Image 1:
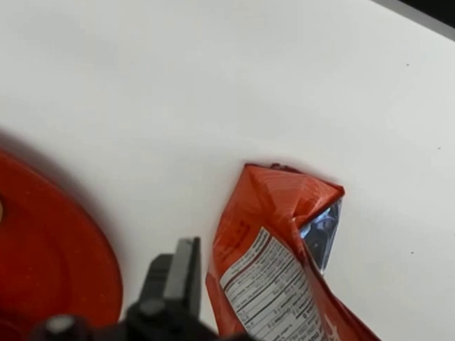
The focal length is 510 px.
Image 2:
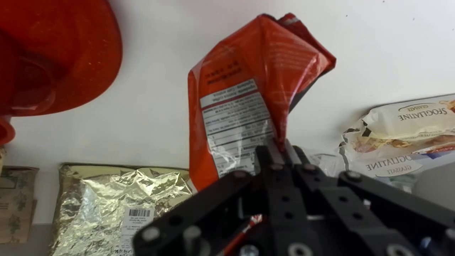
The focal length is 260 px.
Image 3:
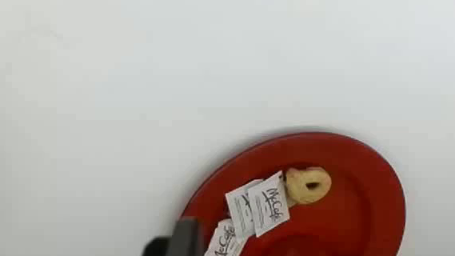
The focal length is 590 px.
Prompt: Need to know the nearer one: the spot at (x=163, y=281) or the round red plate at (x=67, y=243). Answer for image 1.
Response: spot at (x=163, y=281)

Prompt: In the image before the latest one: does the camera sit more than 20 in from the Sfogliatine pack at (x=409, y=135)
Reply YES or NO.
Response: NO

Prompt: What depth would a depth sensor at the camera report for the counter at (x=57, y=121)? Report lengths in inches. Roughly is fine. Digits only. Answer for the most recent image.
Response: 20

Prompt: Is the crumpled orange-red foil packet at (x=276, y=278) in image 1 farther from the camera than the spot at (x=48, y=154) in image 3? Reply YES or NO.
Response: NO

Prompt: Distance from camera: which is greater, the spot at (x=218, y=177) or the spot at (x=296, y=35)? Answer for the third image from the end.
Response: spot at (x=218, y=177)

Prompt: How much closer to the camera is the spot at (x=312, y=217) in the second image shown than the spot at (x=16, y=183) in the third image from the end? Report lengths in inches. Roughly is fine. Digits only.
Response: 8

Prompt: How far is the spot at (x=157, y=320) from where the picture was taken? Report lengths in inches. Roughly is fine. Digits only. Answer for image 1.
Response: 4

